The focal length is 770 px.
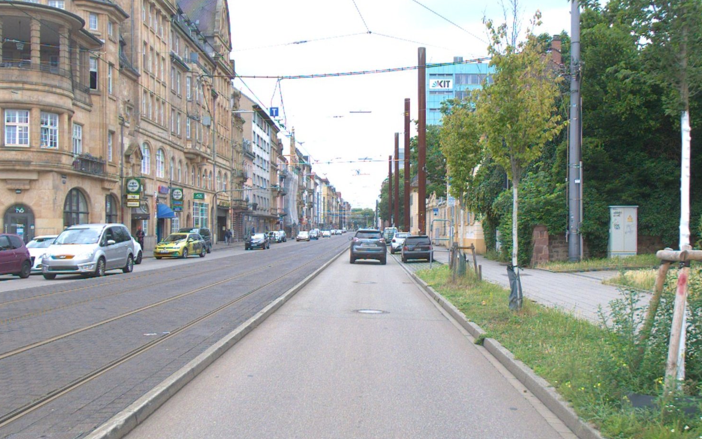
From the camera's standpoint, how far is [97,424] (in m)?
5.66

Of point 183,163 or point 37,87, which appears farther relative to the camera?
point 183,163

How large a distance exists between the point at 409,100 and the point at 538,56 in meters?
56.0

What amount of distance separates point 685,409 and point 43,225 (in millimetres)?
39216

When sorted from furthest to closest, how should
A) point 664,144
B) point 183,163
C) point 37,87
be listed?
point 183,163 → point 37,87 → point 664,144

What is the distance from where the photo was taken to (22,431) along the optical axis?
558 centimetres

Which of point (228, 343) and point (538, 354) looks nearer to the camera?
point (538, 354)

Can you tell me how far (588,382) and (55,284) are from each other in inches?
746

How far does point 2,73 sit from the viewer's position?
3922cm

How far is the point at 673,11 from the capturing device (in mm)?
6524

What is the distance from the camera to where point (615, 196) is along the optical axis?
3019cm

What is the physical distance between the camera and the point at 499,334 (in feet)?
36.7

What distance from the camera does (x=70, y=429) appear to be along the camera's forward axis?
5604 mm

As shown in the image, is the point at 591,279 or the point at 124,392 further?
the point at 591,279

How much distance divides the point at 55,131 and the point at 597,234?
28.0 meters

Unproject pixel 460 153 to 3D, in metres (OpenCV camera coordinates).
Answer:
(2.96, -1.71, 20.78)

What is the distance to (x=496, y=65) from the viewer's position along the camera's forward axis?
1320 cm

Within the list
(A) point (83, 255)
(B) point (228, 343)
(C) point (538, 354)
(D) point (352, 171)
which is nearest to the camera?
(C) point (538, 354)

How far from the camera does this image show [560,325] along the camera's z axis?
1182 centimetres

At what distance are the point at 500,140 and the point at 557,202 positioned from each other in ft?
57.8

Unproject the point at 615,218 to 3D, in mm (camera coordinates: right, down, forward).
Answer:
(10332, -34, 29896)

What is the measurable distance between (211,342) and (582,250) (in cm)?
2254

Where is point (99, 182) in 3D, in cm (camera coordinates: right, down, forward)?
(-1529, -212, 4700)
